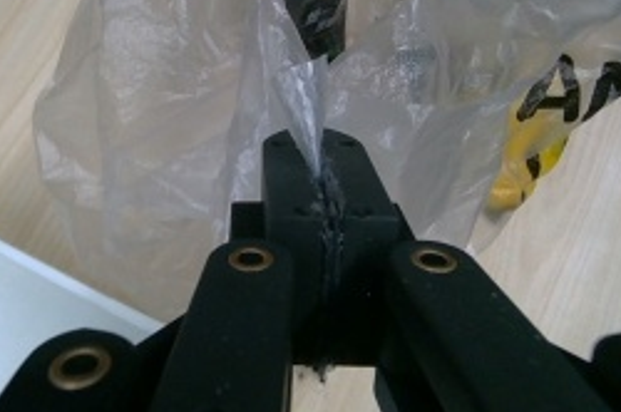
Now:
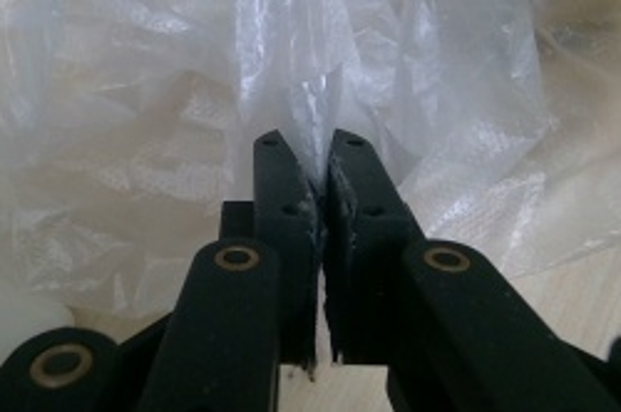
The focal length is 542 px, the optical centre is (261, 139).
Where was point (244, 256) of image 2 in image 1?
on the gripper
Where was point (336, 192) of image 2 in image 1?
on the gripper
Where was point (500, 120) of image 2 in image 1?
hidden
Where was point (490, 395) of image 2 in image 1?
on the gripper
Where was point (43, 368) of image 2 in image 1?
on the gripper
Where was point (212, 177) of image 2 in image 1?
hidden
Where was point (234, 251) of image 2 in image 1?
on the gripper
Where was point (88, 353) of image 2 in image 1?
on the gripper
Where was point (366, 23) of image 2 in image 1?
hidden
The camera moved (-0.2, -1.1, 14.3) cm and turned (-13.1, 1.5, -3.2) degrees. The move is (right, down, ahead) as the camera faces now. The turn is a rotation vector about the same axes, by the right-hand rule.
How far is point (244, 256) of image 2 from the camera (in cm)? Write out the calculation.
In image 1: it moves with the camera, so can't triangulate
Depth ≈ 7.3 cm
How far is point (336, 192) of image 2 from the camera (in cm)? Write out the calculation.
In image 1: it moves with the camera, so can't triangulate
Depth ≈ 8.7 cm
